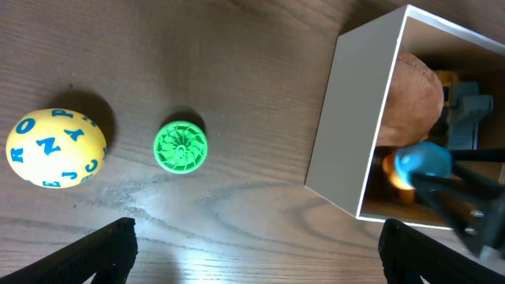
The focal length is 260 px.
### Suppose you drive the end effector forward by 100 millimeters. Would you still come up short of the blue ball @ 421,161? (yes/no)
yes

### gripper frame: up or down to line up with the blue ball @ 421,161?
down

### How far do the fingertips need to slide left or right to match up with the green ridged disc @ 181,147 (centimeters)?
7.0 centimeters left

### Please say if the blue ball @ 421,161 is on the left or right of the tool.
right

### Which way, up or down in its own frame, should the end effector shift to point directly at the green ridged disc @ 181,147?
down

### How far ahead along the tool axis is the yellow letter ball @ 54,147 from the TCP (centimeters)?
about 9.4 centimeters

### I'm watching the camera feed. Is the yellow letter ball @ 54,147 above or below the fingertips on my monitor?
above

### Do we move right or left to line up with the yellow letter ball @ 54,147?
left

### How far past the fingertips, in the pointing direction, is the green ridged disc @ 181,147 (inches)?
about 5.9 inches

